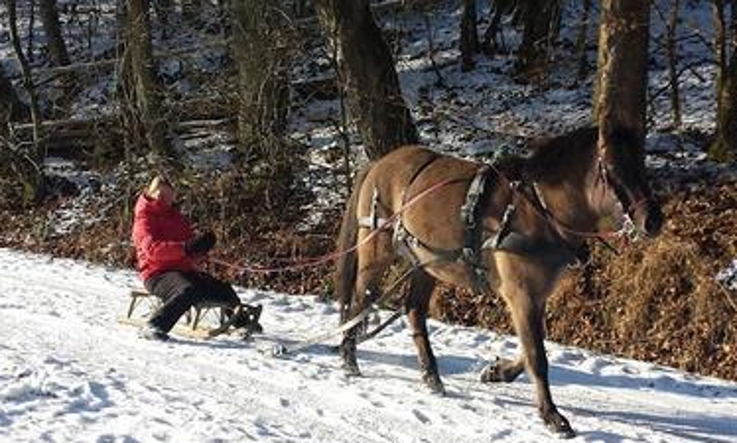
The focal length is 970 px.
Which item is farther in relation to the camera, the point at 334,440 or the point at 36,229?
the point at 36,229

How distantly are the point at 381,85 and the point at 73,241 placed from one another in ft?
19.2

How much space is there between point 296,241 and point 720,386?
674 centimetres

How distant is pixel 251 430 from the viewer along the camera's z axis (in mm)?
6294

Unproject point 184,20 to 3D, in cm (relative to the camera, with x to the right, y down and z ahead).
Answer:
(-357, -389, 1854)

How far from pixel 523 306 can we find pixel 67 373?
11.3ft

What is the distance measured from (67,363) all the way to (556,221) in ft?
13.0

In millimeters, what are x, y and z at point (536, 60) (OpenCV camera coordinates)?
(3054, -2934, 17518)

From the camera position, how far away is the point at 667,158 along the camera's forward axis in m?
13.3

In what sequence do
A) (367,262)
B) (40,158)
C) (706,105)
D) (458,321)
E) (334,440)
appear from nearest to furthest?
(334,440) < (367,262) < (458,321) < (706,105) < (40,158)

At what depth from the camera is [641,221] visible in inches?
248

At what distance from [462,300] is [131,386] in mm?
4809

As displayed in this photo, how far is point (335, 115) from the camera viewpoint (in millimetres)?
17456

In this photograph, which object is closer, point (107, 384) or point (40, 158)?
point (107, 384)

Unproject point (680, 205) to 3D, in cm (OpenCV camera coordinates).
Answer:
(377, -19, 1173)

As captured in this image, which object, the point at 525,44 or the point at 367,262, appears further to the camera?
the point at 525,44

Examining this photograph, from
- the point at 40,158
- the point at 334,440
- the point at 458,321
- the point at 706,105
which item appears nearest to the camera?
the point at 334,440

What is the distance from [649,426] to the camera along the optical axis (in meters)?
6.90

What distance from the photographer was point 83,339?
27.9 feet

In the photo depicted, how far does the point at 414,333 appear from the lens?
7734 millimetres

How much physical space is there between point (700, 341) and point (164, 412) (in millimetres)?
5459

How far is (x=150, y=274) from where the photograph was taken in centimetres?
886

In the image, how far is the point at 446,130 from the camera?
1593 centimetres
